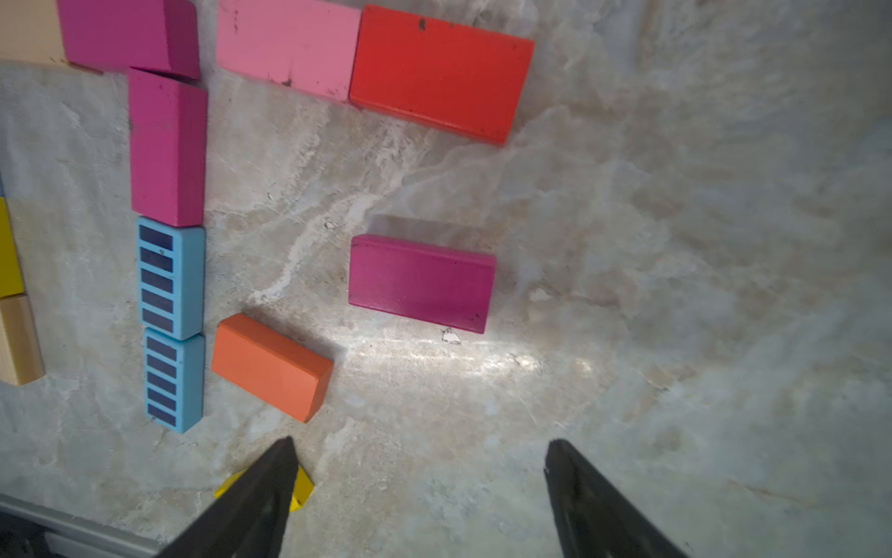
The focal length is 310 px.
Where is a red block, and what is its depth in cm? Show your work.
Location: (441, 74)
Edges: (357, 53), (520, 94)
Apparent span = √((520 − 357)² + (94 − 53)²) = 168 px
Physical span ≈ 6.2 cm
Distance = focal length × physical span ÷ apparent span = 310 × 6.2 ÷ 168 = 11.4 cm
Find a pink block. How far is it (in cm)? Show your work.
Location: (423, 282)
Edges: (350, 270), (491, 295)
Apparent span = √((491 − 350)² + (295 − 270)²) = 143 px
Physical span ≈ 6.0 cm
Distance = focal length × physical span ÷ apparent span = 310 × 6.0 ÷ 143 = 13.0 cm
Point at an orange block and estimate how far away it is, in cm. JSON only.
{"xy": [261, 361], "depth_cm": 15.9}
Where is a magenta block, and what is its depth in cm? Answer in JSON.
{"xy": [168, 105], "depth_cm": 14.0}
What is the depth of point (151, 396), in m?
0.188
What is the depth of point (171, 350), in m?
0.174
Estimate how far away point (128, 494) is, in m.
0.242
